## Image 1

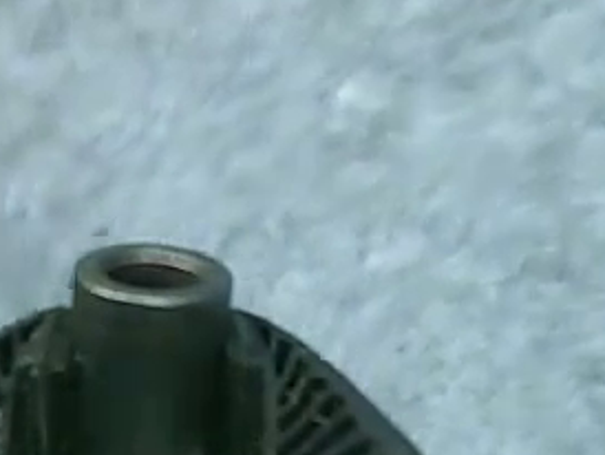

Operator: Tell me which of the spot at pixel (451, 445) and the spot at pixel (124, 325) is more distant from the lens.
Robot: The spot at pixel (451, 445) is deeper.
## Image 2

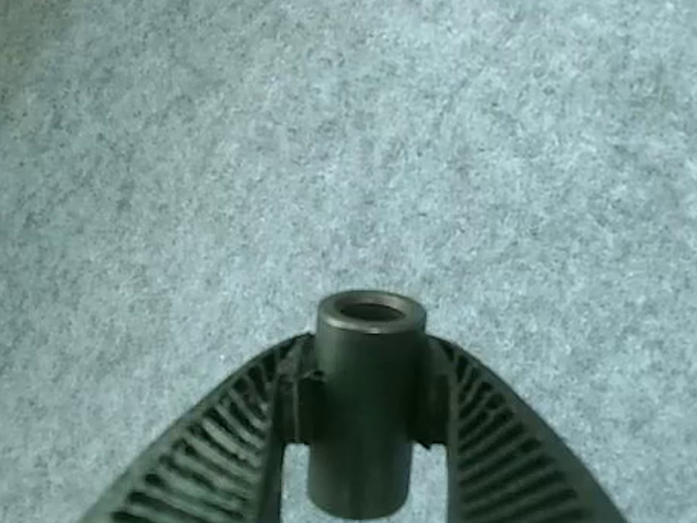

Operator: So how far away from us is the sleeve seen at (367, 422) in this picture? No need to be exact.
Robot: It's roughly 116 mm from the lens.
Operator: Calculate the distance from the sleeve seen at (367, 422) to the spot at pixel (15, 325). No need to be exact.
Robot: Approximately 212 mm.
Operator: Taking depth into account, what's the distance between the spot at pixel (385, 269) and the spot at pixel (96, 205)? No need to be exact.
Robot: The distance is about 131 mm.
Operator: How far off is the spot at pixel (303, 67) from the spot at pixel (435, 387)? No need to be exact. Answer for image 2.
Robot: About 166 mm apart.
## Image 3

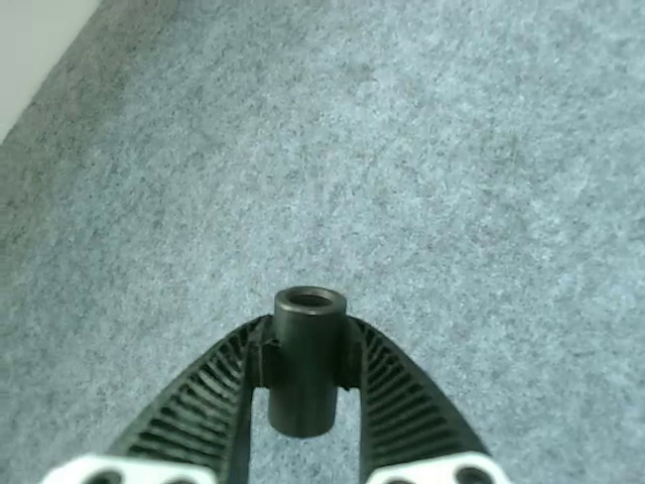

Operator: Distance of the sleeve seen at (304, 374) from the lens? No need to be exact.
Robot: The depth is 114 mm.
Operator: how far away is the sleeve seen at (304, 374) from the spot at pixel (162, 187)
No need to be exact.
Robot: It's about 198 mm.
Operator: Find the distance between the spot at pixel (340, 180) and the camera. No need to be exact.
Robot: It's 224 mm away.
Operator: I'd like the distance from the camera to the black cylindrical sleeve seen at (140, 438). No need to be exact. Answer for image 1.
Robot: Depth: 115 mm.
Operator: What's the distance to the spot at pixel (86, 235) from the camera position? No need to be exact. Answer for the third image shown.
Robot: Approximately 288 mm.
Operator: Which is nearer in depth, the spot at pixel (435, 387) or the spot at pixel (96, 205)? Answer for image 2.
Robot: The spot at pixel (435, 387) is nearer.
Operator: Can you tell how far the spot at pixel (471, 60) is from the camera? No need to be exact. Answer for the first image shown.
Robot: That's 178 mm.
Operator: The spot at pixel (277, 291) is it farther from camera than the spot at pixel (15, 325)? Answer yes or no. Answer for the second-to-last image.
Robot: No
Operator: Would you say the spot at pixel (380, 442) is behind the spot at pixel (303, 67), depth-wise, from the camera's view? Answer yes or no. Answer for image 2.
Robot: No
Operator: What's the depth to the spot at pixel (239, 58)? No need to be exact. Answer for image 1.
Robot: That's 186 mm.
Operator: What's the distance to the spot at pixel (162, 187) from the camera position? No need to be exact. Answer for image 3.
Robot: Close to 274 mm.
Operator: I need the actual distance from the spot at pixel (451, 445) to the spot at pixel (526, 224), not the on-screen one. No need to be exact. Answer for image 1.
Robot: The distance is about 38 mm.
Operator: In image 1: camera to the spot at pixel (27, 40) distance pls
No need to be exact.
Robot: Somewhere near 194 mm.
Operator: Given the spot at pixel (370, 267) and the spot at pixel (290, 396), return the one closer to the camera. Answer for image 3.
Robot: The spot at pixel (290, 396), it seems.
